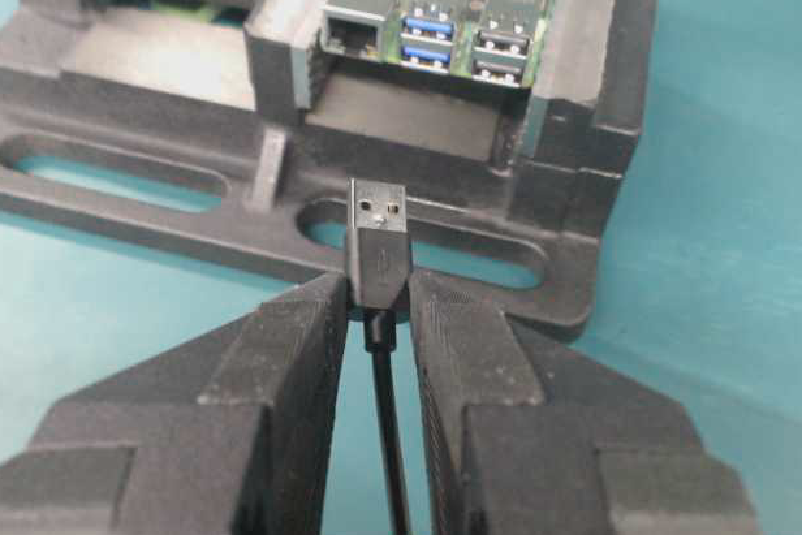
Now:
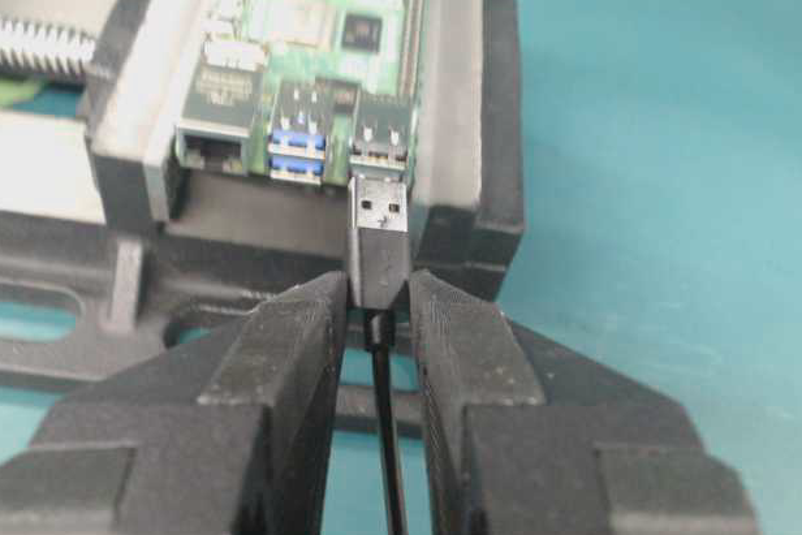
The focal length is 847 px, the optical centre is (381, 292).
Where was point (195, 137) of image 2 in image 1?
[338, 20]
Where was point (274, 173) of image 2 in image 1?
[405, 62]
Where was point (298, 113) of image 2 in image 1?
[431, 3]
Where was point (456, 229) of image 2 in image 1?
[572, 128]
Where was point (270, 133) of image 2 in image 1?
[404, 19]
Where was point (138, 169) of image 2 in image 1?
[286, 53]
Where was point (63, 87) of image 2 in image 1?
[233, 15]
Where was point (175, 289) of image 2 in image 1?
[310, 179]
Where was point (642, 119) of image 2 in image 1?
[789, 78]
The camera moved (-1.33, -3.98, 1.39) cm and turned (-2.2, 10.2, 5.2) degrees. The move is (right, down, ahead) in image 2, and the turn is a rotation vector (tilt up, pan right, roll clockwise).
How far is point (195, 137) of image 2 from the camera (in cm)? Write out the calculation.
Match in image 1: (338, 20)
Lens distortion: small
Without the rotation = (338, 20) rotated by (2.2, -10.2, -5.2) degrees = (155, -12)
Parallax in y = -12 - 137 = -149 px
Pixels from centre = -12 - 292 = -304 px
Depth = (focal length · move down - pixels from centre · move ahead) / parallax = (847 · (-3.98) - (-304) · 1.39) / (-149) = (-3371.06 - (-422.56)) / (-149) = -2948.5 / (-149) = 19.8 cm
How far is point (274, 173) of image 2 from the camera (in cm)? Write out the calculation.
Match in image 1: (405, 62)
Lens distortion: small
Without the rotation = (405, 62) rotated by (2.2, -10.2, -5.2) degrees = (230, 29)
Parallax in y = 29 - 173 = -144 px
Pixels from centre = 29 - 292 = -263 px
Depth = (focal length · move down - pixels from centre · move ahead) / parallax = (847 · (-3.98) - (-263) · 1.39) / (-144) = (-3371.06 - (-365.57)) / (-144) = -3005.49 / (-144) = 20.9 cm
